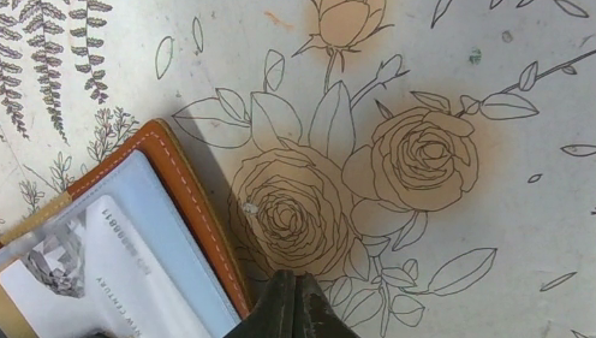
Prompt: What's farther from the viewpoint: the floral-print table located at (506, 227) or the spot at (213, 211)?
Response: spot at (213, 211)

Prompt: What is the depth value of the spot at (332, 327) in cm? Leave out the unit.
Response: 9.7

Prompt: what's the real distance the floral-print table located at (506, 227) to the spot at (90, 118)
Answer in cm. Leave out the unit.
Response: 12.7

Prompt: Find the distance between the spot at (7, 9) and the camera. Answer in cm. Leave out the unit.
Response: 17.0

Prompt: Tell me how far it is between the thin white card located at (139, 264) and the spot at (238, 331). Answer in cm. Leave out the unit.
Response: 7.4

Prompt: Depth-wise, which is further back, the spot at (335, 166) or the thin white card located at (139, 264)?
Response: thin white card located at (139, 264)

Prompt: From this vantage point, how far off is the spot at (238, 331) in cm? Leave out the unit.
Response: 9.5

